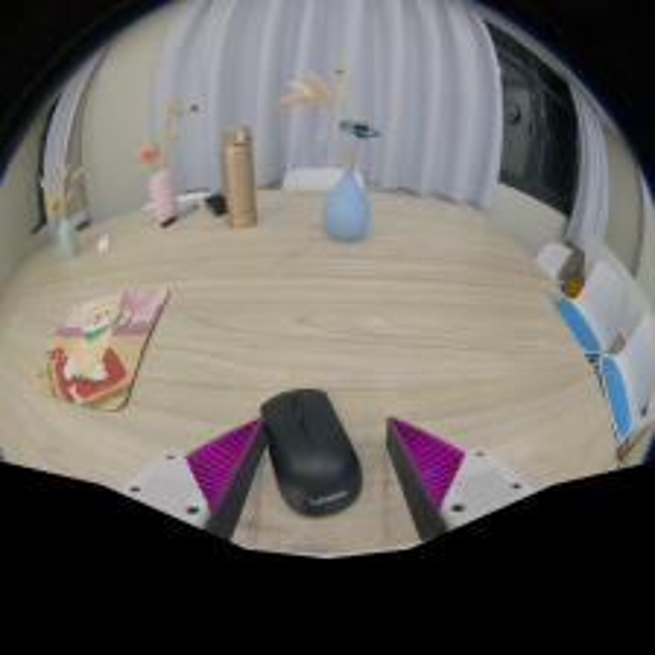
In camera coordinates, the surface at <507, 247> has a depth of 0.54 metres.
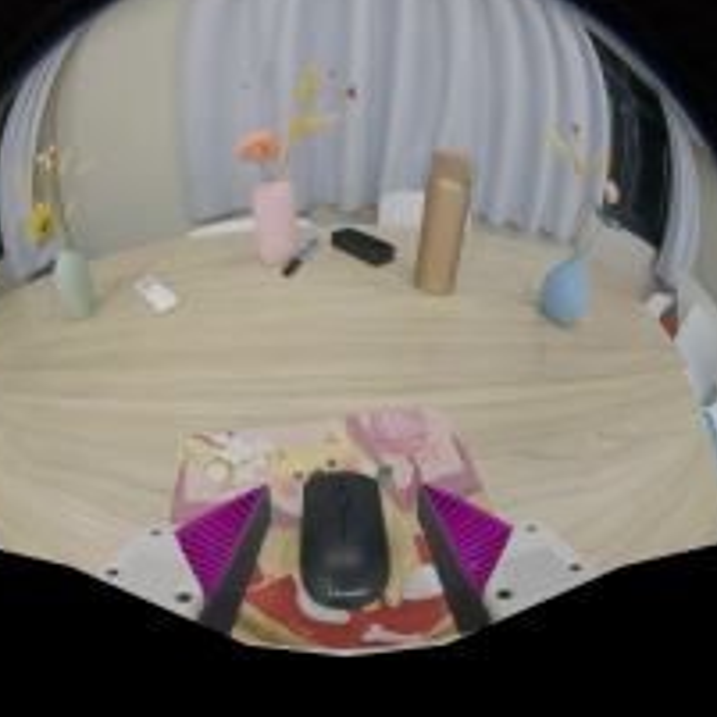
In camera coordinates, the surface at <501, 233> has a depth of 1.16 metres.
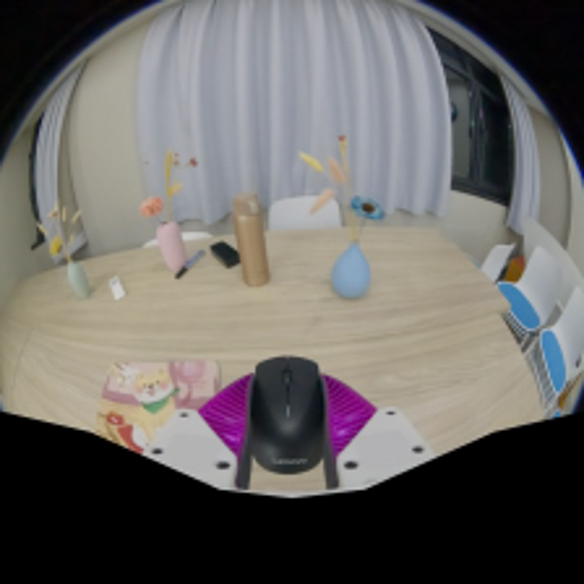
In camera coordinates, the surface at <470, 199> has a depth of 1.16 metres.
